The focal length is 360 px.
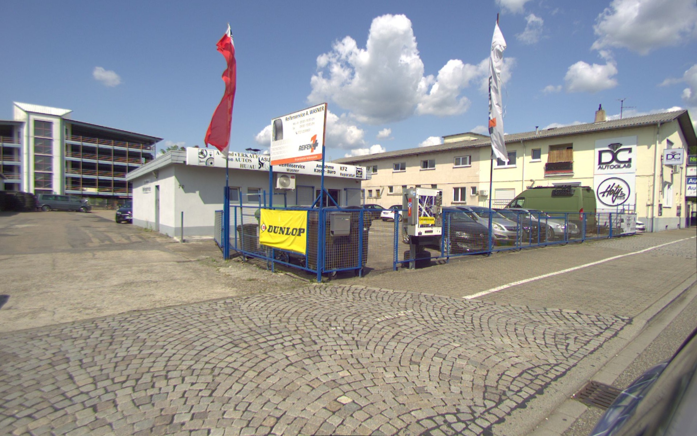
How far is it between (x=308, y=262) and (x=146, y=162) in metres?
12.4

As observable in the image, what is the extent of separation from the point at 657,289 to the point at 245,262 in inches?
340

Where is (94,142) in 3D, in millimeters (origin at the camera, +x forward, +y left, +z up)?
(79672, 55196, 15247)

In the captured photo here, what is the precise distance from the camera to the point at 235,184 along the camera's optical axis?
49.7ft

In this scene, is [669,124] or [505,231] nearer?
[505,231]

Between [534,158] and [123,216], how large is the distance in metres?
31.0

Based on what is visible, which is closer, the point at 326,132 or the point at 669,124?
the point at 326,132

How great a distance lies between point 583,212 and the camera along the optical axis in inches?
705

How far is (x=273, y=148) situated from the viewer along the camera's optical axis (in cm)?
794

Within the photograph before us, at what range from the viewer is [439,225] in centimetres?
820

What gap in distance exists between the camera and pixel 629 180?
83.9 feet

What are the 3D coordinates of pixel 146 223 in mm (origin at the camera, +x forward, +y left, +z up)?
(17164, 9381, -427)

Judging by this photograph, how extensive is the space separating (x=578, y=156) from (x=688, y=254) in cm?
1812

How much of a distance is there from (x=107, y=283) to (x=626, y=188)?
31.2m

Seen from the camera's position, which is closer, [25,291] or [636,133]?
[25,291]

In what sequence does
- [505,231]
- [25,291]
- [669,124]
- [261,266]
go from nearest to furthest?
1. [25,291]
2. [261,266]
3. [505,231]
4. [669,124]

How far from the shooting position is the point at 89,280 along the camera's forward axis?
6.66m

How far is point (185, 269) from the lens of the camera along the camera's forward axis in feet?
26.4

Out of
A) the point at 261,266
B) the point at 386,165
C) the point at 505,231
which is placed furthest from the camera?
the point at 386,165

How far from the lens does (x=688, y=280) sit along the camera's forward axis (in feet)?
24.6

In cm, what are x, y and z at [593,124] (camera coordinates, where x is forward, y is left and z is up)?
(2839, -1967, 675)

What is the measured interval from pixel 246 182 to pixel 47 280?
9.29 meters

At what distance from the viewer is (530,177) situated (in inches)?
1214
